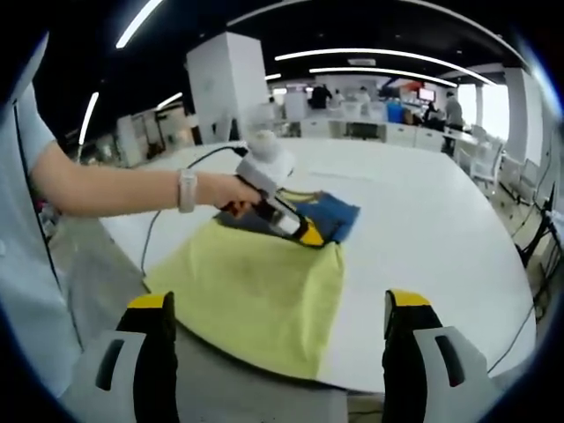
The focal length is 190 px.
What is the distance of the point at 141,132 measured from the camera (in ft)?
14.599

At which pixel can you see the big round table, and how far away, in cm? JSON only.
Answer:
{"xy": [423, 220], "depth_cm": 35.2}

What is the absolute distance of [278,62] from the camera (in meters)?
4.265

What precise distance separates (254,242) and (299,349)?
235 mm

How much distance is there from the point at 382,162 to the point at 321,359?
0.755m

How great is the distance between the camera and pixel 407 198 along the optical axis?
1.440 ft

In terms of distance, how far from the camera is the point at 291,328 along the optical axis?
0.217m

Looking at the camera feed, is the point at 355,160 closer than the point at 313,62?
Yes

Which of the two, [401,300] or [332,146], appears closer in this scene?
[401,300]

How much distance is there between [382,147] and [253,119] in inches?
91.87

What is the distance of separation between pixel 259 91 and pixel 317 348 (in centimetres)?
360.8

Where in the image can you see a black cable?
(151, 230)

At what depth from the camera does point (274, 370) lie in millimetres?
168

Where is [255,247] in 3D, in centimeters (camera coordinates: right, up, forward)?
(-4.7, -7.0, 37.0)

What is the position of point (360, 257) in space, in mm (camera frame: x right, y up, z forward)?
(148, -81, 307)

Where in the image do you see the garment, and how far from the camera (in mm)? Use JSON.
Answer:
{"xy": [256, 291], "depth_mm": 281}

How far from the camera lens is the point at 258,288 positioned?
28.5cm

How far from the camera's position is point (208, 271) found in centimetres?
32.5

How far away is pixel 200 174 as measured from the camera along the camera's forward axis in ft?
0.780

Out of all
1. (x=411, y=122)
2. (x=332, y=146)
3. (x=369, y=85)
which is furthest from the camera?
(x=369, y=85)
